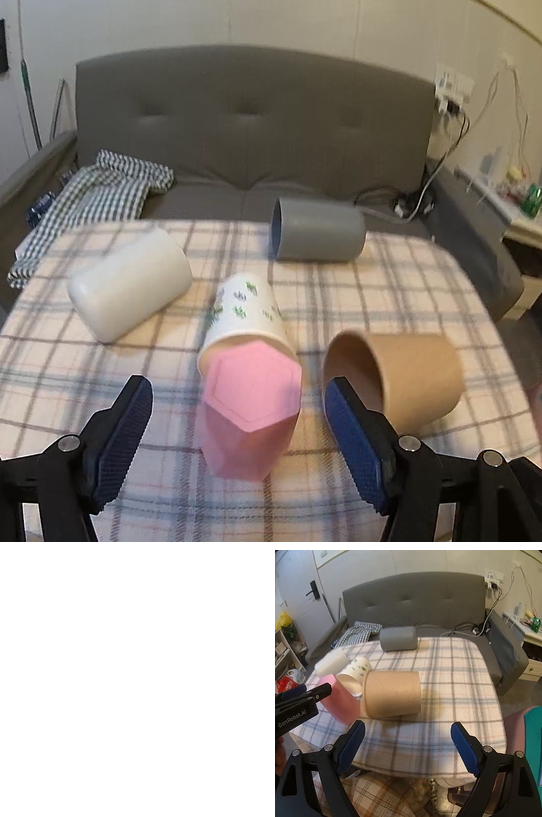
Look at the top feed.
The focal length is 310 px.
In camera coordinates, the pink cup at (x=249, y=410) has a depth of 13.4 centimetres.
The distance of the pink cup at (x=249, y=410) from the bench at (x=401, y=298) is about 27.2 centimetres.
Measured from the camera, point (x=123, y=529) is 13.8 centimetres away.
Checking the gray sofa at (x=249, y=120) against the bench at (x=401, y=298), the farther from the camera turns out to be the gray sofa.
